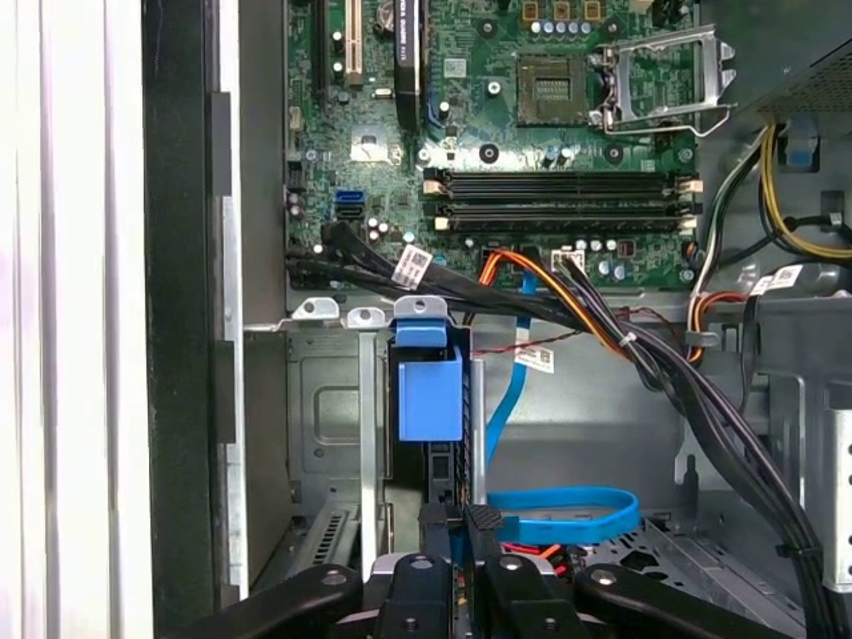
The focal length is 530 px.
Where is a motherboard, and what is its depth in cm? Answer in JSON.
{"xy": [459, 127], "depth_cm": 31.7}
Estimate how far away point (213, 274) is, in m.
0.16
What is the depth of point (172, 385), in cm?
15.8
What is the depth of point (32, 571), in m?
0.33
